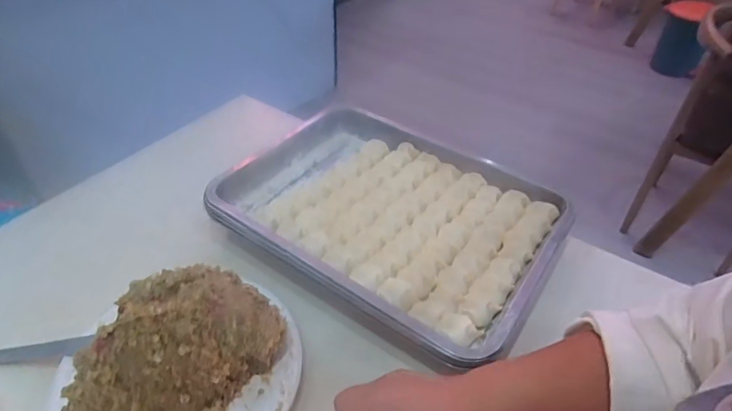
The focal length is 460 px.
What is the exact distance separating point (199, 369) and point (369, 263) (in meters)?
0.196

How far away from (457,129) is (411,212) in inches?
58.72

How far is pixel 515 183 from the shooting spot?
0.589m

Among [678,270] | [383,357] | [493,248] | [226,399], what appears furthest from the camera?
[678,270]

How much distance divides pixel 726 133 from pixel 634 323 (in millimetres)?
1224

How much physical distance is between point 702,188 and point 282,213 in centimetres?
129.2

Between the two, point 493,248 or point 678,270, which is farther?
point 678,270

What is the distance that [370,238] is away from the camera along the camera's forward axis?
21.14 inches

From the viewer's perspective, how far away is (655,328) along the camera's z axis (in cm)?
33.1

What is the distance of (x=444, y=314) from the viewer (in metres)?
0.454

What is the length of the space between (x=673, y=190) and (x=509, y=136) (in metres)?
0.626

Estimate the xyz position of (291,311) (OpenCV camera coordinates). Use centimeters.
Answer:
(-8.2, 11.7, 51.3)

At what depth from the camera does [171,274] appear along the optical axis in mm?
438

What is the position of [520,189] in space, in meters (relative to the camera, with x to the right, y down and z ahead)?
(0.195, -0.021, 0.585)

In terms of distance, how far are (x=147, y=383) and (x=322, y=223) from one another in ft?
0.788

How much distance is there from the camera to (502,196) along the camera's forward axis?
58.1 centimetres

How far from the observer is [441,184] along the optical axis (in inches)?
23.65

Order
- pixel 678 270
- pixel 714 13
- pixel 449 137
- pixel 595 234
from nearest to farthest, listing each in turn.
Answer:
pixel 714 13, pixel 678 270, pixel 595 234, pixel 449 137

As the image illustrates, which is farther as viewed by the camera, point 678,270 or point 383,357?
point 678,270

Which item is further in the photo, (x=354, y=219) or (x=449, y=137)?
(x=449, y=137)

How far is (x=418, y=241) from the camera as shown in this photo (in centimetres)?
53.5

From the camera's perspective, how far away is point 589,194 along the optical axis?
1976 millimetres

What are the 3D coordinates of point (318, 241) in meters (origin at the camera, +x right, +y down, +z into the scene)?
(-0.054, 0.040, 0.527)
